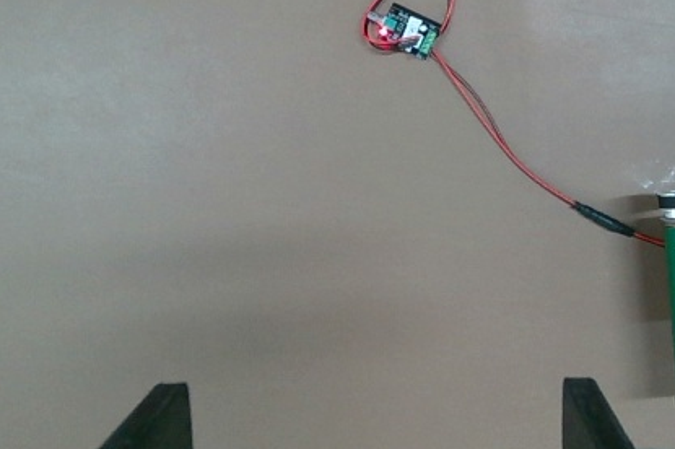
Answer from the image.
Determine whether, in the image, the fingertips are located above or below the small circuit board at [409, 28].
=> below
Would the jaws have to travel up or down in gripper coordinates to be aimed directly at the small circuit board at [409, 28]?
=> up
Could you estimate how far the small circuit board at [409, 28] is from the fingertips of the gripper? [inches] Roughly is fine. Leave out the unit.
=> 17
